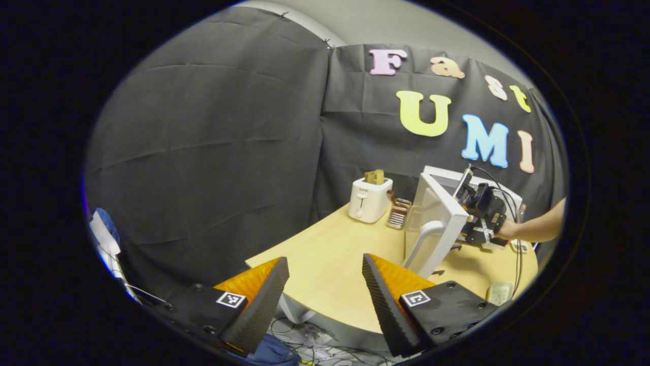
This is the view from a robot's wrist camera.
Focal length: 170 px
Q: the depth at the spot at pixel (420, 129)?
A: 80.6 centimetres
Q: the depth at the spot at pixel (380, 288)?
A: 8.0 centimetres
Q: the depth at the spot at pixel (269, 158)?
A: 76.1 centimetres
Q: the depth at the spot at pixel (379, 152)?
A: 94.6 centimetres
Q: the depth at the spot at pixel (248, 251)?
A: 76.4 centimetres
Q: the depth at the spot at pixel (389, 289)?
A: 7.7 centimetres
